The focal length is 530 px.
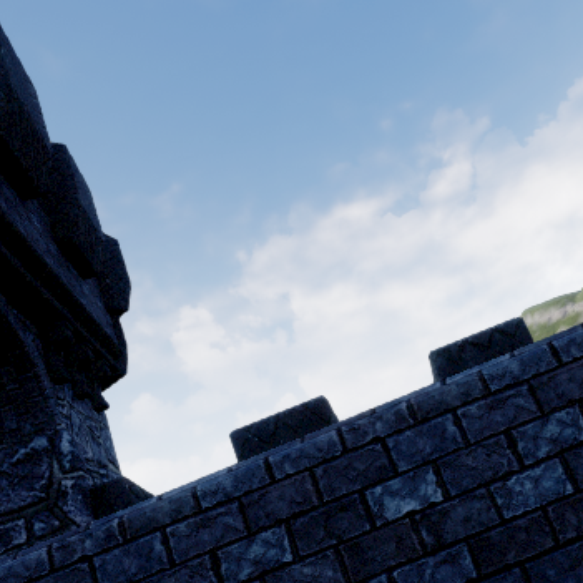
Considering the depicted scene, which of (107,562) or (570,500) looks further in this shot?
(107,562)

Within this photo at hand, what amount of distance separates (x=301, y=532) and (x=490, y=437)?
3.30 feet

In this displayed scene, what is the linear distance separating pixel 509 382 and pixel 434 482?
1.98 ft

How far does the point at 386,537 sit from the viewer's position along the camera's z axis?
92.4 inches

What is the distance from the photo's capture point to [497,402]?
2.42m

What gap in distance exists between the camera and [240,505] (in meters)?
2.55

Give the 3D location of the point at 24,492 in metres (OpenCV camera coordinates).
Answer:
(-3.26, 2.55, 7.06)

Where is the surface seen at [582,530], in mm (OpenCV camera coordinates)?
(1319, 1087, 2156)

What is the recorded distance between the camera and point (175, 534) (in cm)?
258

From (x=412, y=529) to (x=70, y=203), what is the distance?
8.33 m

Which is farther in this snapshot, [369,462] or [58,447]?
[58,447]

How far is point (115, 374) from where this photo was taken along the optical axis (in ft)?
36.3

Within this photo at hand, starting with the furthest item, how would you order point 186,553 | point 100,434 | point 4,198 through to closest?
point 100,434 → point 4,198 → point 186,553

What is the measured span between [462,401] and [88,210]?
8601 millimetres

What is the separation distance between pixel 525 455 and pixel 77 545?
220 cm

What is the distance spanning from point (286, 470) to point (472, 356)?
481 cm

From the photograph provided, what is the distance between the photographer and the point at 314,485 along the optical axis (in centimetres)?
250

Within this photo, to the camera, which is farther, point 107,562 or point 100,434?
point 100,434

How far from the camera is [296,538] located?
244 cm

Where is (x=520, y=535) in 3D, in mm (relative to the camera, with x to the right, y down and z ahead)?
(1048, 1118, 2211)

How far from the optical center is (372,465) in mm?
2461

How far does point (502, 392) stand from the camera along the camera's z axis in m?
2.43

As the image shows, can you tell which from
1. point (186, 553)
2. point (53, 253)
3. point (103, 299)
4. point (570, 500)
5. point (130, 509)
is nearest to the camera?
point (570, 500)
